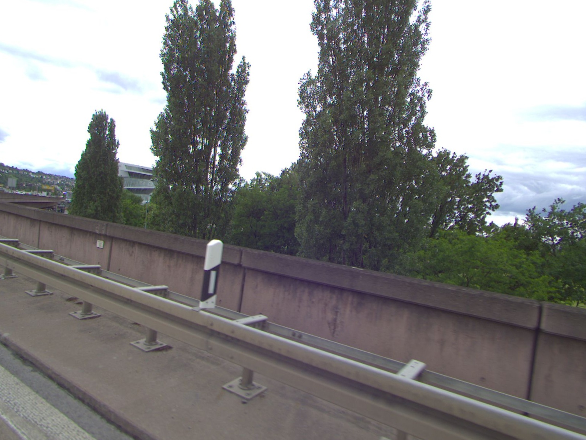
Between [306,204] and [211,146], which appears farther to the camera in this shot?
[211,146]

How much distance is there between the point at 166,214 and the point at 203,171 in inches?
213

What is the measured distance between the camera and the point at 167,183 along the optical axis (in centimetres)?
2146

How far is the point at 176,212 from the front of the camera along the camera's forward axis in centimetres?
2033

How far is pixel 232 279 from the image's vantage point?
14.9ft

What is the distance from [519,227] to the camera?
22.0 m

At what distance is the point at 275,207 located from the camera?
84.9 feet

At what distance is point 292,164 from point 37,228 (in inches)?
995

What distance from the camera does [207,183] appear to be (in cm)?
2082

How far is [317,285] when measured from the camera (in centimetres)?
390

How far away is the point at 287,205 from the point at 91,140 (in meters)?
42.3

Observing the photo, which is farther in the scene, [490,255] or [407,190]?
[490,255]

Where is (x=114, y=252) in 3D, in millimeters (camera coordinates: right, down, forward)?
(-3023, 523, 6137)

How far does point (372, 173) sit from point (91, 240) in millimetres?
9682

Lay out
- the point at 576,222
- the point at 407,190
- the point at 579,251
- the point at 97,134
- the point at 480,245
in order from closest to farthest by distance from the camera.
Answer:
the point at 407,190 < the point at 480,245 < the point at 579,251 < the point at 576,222 < the point at 97,134

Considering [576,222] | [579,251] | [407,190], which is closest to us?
[407,190]

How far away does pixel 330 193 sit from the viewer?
14.1 metres

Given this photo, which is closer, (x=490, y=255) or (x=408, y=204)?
(x=408, y=204)

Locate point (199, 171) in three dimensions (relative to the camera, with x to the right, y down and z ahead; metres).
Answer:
(-5.32, -2.65, 20.61)

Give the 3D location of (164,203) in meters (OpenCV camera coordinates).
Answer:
(-7.49, -0.93, 21.22)

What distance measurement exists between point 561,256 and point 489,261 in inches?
472

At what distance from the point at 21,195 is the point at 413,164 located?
276 ft

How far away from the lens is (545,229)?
70.6 ft
